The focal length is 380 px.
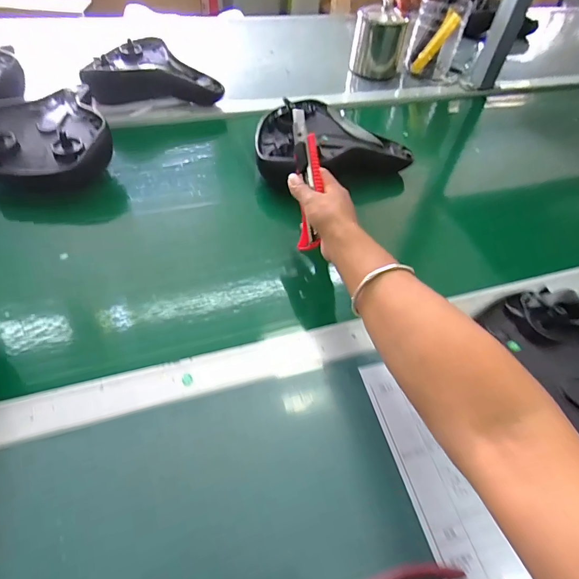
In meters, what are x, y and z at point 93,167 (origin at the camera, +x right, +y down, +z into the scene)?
(-0.287, -0.178, 0.551)

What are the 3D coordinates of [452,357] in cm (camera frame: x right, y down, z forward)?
(11.0, 4.6, 25.6)

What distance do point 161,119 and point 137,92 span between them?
2.83 inches

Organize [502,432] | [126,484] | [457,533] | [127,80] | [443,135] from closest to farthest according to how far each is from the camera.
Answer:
[502,432], [457,533], [126,484], [127,80], [443,135]

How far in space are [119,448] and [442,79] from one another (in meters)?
0.999

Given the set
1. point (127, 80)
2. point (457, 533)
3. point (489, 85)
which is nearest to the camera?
point (457, 533)

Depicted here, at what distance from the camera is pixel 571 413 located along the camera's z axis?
0.334m

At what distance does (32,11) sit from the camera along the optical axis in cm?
180.7

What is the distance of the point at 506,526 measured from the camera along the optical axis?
0.676 feet

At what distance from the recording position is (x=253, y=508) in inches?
15.51

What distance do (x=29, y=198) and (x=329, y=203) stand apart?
46.3cm

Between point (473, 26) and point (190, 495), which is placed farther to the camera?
point (473, 26)

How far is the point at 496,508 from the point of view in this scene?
0.696ft

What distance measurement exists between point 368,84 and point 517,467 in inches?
36.13

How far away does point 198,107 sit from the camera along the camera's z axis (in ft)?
2.345

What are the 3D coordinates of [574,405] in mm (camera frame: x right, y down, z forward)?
(251, 102, 337)

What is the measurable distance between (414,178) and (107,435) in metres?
1.003

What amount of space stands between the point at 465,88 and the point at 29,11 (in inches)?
81.80

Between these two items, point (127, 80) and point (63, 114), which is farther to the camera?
point (127, 80)

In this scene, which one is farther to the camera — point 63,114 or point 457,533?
point 63,114

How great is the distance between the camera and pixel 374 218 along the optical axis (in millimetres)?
1158

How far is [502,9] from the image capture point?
0.774 metres

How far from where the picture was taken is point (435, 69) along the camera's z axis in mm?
921
